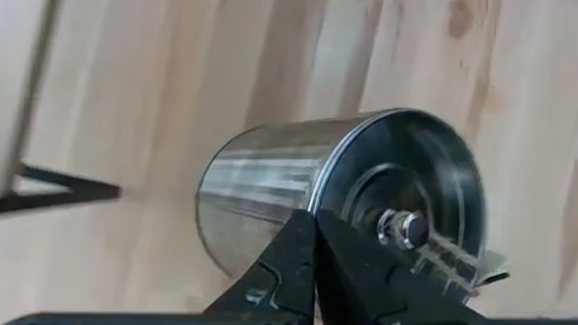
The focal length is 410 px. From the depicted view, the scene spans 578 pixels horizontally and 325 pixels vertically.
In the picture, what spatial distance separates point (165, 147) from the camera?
33.2 centimetres

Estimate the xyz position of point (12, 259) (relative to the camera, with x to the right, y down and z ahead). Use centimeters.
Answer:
(-22.6, 7.9, 32.3)

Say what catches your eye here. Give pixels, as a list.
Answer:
- silver-grey lidded jar [337, 189]

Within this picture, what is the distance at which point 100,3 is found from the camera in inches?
13.13

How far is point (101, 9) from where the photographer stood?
0.333 metres

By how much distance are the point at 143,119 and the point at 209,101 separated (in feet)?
0.183

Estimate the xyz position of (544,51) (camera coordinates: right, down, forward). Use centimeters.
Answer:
(21.5, -9.4, 35.0)

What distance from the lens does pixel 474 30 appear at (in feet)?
1.140

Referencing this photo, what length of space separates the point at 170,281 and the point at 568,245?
0.332 meters

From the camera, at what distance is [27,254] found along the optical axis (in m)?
0.324

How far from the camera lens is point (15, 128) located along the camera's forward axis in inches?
7.25

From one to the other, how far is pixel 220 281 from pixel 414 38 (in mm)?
256

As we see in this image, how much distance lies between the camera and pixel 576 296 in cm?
34.5

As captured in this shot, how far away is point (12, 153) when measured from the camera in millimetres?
184

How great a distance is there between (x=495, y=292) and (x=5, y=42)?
0.377 meters
